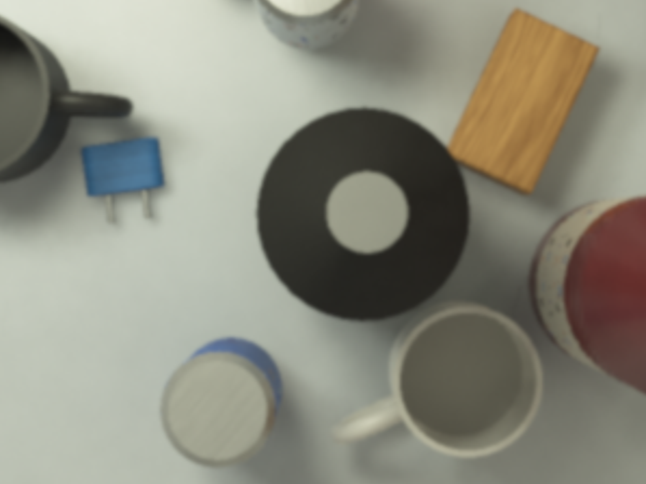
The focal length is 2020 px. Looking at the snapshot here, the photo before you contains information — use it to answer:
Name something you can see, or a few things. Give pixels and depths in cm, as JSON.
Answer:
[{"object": "can", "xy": [221, 402], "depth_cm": 93.0}, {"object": "mug", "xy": [456, 383], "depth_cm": 106.0}]

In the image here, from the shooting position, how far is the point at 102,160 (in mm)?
1050

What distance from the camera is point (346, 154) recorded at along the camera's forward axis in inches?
31.24

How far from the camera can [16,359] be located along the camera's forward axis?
1.064m

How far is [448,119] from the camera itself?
106.3 centimetres

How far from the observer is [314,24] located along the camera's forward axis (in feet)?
3.068
